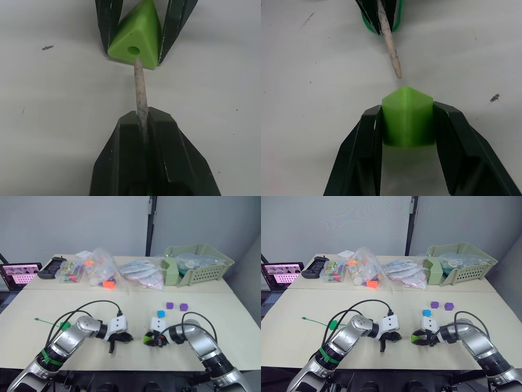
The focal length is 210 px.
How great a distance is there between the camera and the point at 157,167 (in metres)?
0.064

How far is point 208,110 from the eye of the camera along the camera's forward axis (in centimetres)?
12.2

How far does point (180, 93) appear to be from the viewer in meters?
0.126

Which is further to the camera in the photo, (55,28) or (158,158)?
(55,28)

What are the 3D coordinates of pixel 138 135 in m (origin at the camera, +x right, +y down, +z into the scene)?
(0.002, 0.013, 0.071)

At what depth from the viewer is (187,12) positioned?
0.116 metres

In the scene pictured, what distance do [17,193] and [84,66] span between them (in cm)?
7.7

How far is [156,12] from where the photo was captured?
0.134 m

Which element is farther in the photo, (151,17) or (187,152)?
(151,17)

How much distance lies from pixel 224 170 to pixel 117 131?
6.6cm

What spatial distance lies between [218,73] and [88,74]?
8.0cm

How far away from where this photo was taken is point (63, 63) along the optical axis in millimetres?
132

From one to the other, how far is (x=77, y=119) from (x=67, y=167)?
2.5 centimetres

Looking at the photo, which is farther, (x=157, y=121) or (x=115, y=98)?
(x=115, y=98)

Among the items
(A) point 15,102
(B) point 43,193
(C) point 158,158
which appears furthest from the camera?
(A) point 15,102

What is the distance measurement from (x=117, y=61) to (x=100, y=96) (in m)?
0.027

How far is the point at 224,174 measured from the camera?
107 mm

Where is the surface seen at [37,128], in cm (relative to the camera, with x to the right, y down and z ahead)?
(-5.0, 1.6, 11.3)

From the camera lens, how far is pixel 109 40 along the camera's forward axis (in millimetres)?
126

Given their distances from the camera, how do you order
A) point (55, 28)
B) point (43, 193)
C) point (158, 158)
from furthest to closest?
point (55, 28) → point (43, 193) → point (158, 158)

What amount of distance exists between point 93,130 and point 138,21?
0.210 feet

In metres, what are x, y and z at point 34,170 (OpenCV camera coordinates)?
(-0.048, 0.036, 0.103)

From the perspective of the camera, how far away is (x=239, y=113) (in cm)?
12.2
